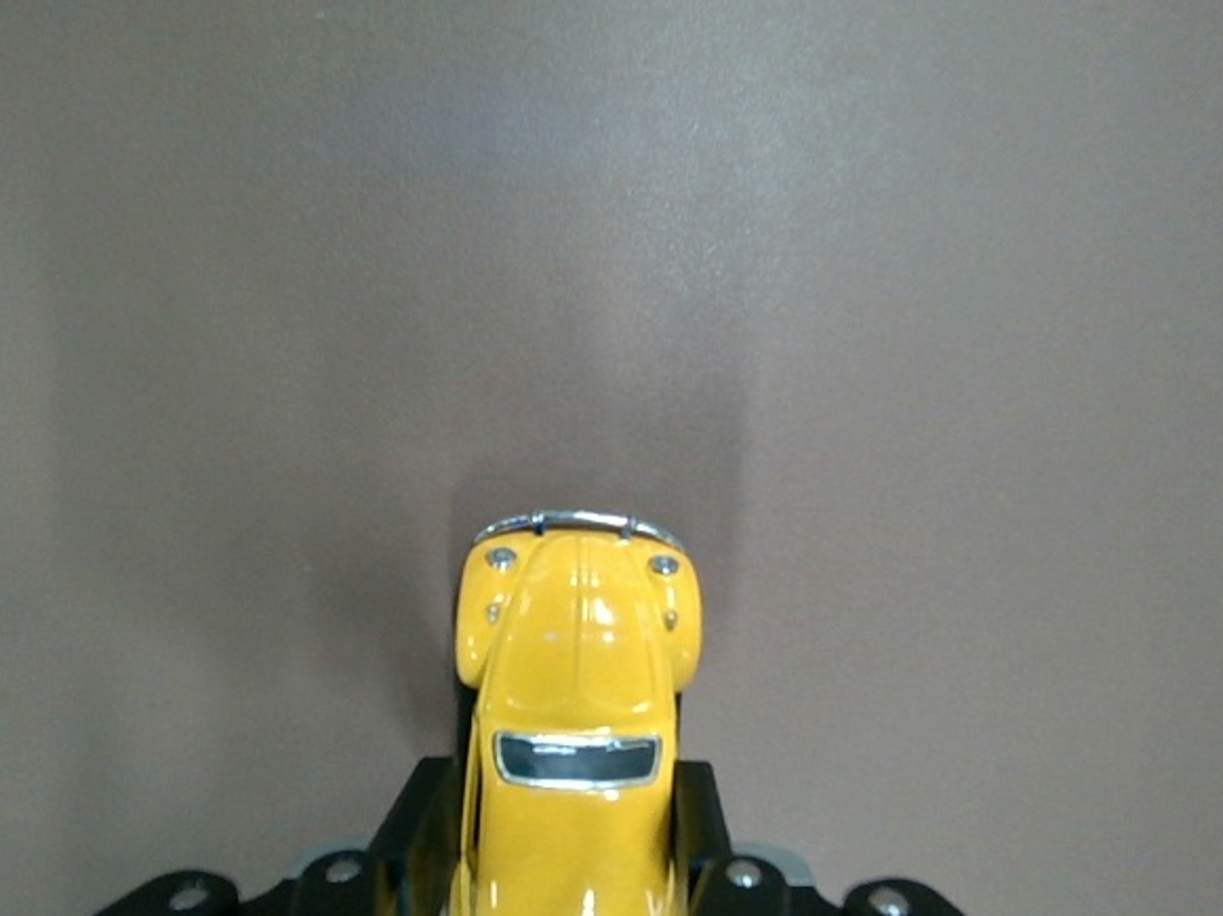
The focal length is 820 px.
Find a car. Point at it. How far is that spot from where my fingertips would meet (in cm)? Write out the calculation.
Where the fingertips would meet: pixel (566, 805), depth ≈ 16.4 cm
Car: pixel (579, 611), depth ≈ 14.0 cm
Ahead = object depth - fingertip depth = 14.0 - 16.4 = -2.4 cm
Right of the fingertips ≈ 0.4 cm
Down from the fingertips ≈ -4.2 cm
Straight-line distance = √(ahead² + right² + down²) = √((-2.4)² + 0.4² + (-4.2)²) = 4.9 cm
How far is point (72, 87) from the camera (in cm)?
14.7
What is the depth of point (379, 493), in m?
0.161
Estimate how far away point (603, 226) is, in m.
0.160
